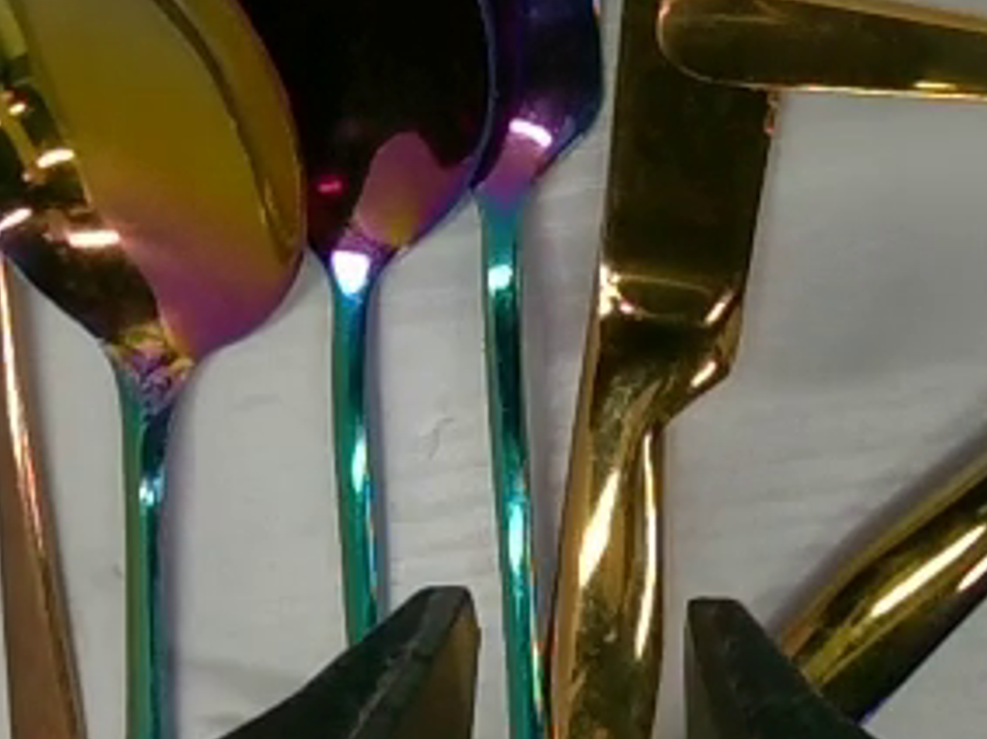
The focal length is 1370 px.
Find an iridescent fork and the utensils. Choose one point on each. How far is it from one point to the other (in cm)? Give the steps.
Iridescent fork: pixel (531, 29), depth ≈ 15.6 cm
Utensils: pixel (695, 134), depth ≈ 16.0 cm
Difference across the image ≈ 2.2 cm
Depth difference = 16.0 − 15.6 = 0.4 cm
Total distance = √(difference across the image² + depth difference²) = √(2.2² + 0.4²) = 2.2 cm
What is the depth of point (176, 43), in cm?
13.4
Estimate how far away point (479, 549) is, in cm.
18.9
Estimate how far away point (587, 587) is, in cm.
18.8
